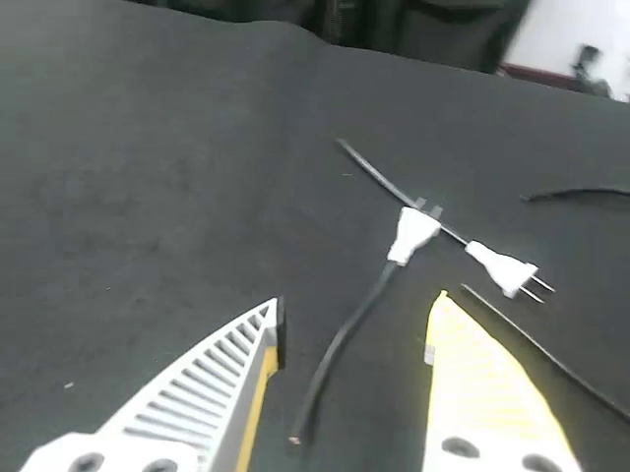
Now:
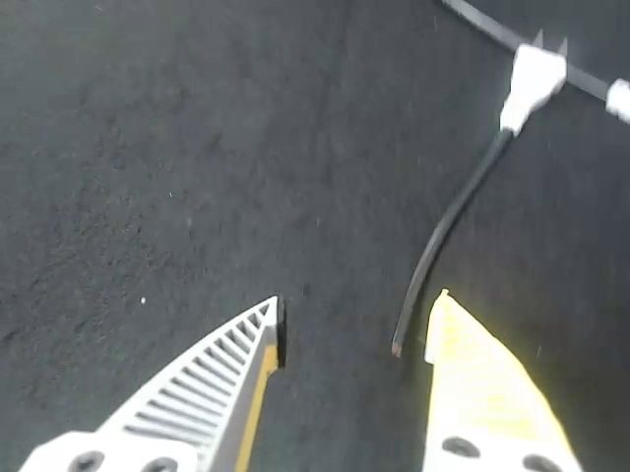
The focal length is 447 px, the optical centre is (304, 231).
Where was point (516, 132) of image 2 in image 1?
[403, 263]
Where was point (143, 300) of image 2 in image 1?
[68, 388]
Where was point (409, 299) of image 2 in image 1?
[309, 398]
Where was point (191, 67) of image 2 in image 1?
[140, 177]
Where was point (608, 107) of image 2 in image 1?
[468, 250]
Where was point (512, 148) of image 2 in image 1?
[396, 277]
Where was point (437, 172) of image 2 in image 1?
[339, 291]
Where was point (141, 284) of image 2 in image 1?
[68, 373]
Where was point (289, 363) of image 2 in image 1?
hidden
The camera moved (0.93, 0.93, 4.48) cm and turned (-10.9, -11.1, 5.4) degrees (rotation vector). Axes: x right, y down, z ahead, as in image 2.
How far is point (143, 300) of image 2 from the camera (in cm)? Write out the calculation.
Same point in image 1: (68, 388)
Lens distortion: small
Without the rotation = (68, 388) rotated by (10.9, 11.1, -5.4) degrees = (188, 305)
Disparity in x = 188 - 143 = 45 px
Pixels from centre = 188 - 304 = -116 px
Depth = (focal length * move right - pixels from centre * move ahead) / disparity = (447 * 0.93 - (-116) * 4.48) / 45 = (415.71 - (-519.68)) / 45 = 935.39 / 45 = 20.8 cm
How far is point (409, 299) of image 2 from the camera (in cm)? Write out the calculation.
Same point in image 1: (309, 398)
Lens distortion: small
Without the rotation = (309, 398) rotated by (10.9, 11.1, -5.4) degrees = (406, 304)
Disparity in y = 304 - 299 = 5 px, too small to triangulate
Depth by eye: about 19.3 cm
